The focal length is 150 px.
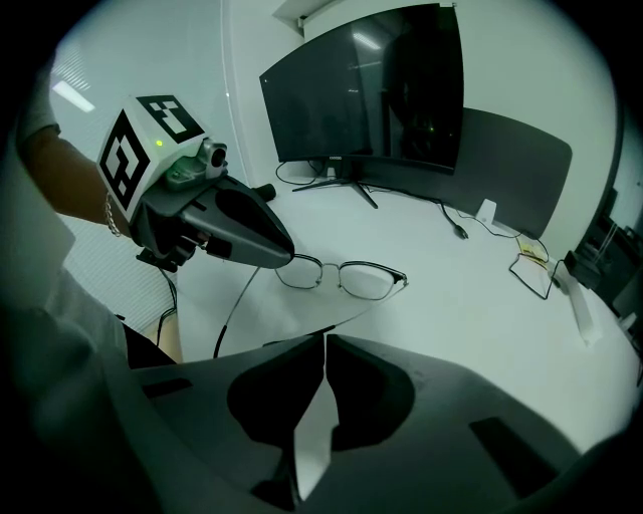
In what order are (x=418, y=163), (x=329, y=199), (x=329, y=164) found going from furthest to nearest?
1. (x=329, y=164)
2. (x=329, y=199)
3. (x=418, y=163)

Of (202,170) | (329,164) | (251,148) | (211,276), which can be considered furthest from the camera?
(251,148)

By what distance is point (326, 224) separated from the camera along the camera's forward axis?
1.047 feet

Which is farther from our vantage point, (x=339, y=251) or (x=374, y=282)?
(x=339, y=251)

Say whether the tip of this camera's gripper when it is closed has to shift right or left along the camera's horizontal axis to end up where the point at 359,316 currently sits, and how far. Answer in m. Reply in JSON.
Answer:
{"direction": "right", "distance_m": 0.045}

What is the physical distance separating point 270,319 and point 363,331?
10.2 cm

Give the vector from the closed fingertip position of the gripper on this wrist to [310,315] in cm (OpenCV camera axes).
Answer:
(-0.7, 1.1, 5.7)

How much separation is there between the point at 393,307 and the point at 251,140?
0.919m

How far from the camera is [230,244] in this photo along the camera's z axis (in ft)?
0.370

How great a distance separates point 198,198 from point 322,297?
0.161m

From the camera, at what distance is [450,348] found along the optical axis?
0.363 feet

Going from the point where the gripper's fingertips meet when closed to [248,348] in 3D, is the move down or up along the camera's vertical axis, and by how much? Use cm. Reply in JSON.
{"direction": "down", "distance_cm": 4.2}

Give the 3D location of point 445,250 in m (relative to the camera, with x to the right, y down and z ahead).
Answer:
(0.206, -0.013, 0.219)

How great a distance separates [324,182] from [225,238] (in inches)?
19.87

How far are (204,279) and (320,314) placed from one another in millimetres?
215

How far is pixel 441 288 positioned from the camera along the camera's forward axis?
0.544 feet

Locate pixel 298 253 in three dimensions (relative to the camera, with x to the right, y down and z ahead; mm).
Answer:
(-42, -8, 253)

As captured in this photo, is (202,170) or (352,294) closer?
(202,170)

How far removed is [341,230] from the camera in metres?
0.293

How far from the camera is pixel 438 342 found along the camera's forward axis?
119 mm

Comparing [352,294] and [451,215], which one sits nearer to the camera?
[352,294]

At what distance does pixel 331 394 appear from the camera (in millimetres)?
101

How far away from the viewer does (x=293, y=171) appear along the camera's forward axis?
0.722 meters

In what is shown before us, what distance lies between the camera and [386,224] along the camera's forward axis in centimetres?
29.7

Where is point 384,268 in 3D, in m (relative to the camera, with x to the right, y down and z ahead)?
(0.084, 0.014, 0.204)

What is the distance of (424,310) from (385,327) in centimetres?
5.2

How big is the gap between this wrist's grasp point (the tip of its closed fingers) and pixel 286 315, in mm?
70
